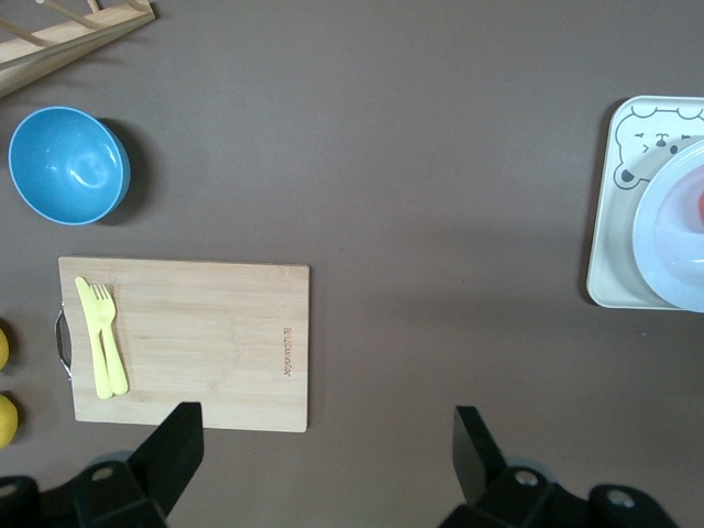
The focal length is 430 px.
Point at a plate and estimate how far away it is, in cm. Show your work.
Pixel: (666, 235)
Endpoints: (668, 163), (668, 300)
Span in pixels = 300 - 163 = 137 px
True span ≈ 18.2 cm
Depth = focal length × true span / span in pixels = 430 × 18.2 / 137 = 57.1 cm
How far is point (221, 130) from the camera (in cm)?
53.2
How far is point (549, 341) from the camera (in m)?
0.583
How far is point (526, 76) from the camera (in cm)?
51.7
